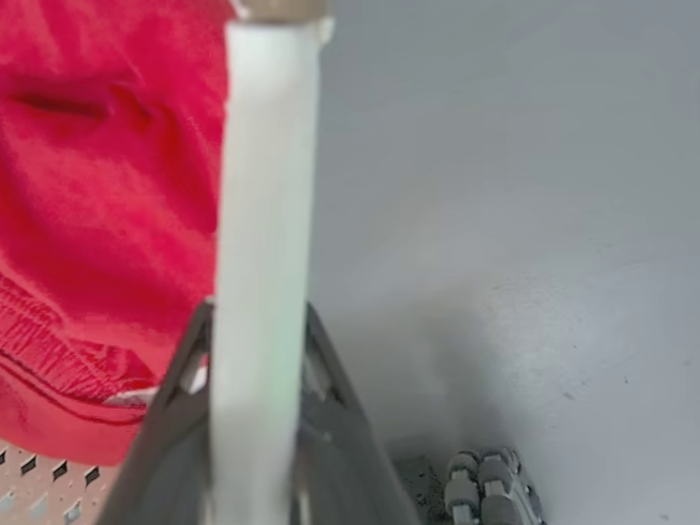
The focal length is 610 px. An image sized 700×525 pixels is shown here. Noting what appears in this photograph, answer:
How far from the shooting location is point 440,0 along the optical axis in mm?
371

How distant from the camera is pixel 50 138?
171mm

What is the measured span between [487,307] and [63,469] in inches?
11.57

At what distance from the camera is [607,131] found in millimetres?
382

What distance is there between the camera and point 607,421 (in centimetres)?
44.4

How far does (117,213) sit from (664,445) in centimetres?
41.2

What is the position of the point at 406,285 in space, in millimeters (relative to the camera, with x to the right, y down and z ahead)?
(36, 15, 427)

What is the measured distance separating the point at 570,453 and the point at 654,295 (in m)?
0.127

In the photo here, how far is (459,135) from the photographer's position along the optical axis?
1.282ft

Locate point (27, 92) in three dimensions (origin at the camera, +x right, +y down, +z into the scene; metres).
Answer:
(-0.100, -0.054, 0.177)

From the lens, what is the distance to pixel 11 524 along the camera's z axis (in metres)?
0.192

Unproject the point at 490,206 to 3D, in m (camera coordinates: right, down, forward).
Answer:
(0.084, -0.035, 0.402)

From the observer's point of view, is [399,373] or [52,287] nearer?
[52,287]

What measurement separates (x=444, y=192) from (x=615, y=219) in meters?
0.101

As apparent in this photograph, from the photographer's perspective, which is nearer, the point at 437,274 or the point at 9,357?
the point at 9,357

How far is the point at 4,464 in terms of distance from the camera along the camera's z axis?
21.2cm

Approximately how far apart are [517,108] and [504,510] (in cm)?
22.9

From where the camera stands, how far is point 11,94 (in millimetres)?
177

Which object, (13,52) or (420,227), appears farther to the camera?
(420,227)

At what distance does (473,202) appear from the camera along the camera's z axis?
0.403 metres

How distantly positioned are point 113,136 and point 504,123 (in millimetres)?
271
